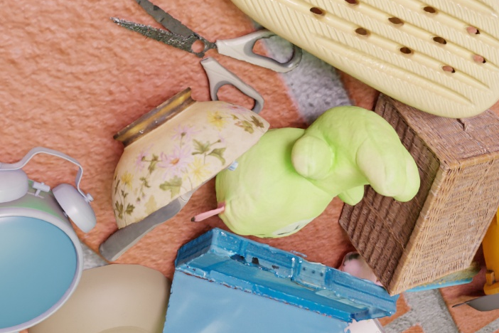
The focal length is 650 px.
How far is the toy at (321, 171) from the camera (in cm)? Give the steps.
Edges: (193, 220), (413, 157)
True size ≈ 20.4 cm
Apparent size = √((413 − 193)² + (220 − 157)²) = 229 px
Distance from the camera = focal length × true size / apparent size = 650 × 20.4 / 229 = 57.9 cm
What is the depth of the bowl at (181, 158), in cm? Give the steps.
Edges: (116, 223), (269, 123)
True size ≈ 14.5 cm
Apparent size = √((269 − 116)² + (223 − 123)²) = 183 px
Distance from the camera = focal length × true size / apparent size = 650 × 14.5 / 183 = 51.5 cm
